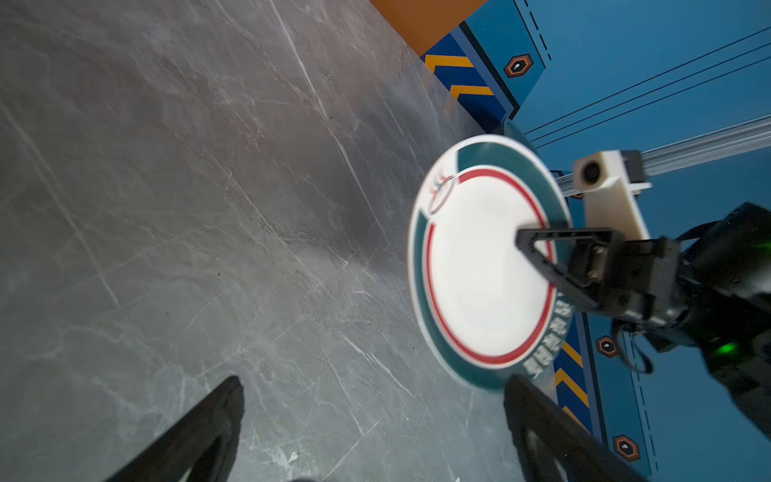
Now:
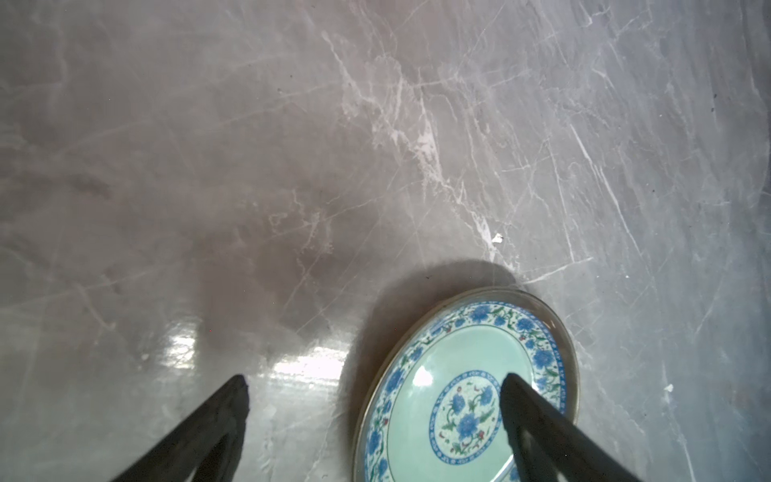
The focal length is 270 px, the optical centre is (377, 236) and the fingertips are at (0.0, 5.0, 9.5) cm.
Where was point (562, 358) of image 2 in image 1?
out of view
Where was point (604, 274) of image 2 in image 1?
[390, 428]
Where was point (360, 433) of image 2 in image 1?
out of view
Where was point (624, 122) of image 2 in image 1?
[383, 314]
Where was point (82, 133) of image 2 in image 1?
out of view
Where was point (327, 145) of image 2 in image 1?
out of view
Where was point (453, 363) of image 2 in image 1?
out of view
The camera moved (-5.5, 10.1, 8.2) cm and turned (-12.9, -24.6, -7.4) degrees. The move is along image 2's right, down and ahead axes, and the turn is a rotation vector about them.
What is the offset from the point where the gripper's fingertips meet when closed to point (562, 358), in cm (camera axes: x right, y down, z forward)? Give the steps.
In image 1: out of view, so can't triangulate
Depth ≈ 17.0 cm
Right of the camera ≈ 11.7 cm
Down from the camera ≈ 7.2 cm
From the fingertips = (right, down, depth) − fingertips = (11.7, 7.2, 17.0) − (0.0, 5.0, 9.5) = (11.7, 2.2, 7.5) cm
Between the fingers? no
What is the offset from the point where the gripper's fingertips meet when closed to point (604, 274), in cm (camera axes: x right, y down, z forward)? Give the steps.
In image 1: (390, 428)
Lens distortion: small
Corrected for the turn = (390, 428) rotated by (12.9, 24.6, 7.4) degrees = (485, 368)
Shift in x = 485 − 604 = -119 px
Pixels from centre = 485 − 377 = 108 px
Depth = (focal length × move right − pixels from centre × move ahead) ÷ shift = (270 × (-5.5) − 108 × 8.2) ÷ (-119) = (-1485 − 885.6) ÷ (-119) = -2370.6 ÷ (-119) = 19.9 cm
Right of the camera ≈ 16.9 cm
Down from the camera ≈ 2.6 cm
From the fingertips = (right, down, depth) − fingertips = (16.9, 2.6, 19.9) − (0.0, 5.0, 9.5) = (16.9, -2.4, 10.4) cm
Between the fingers? no
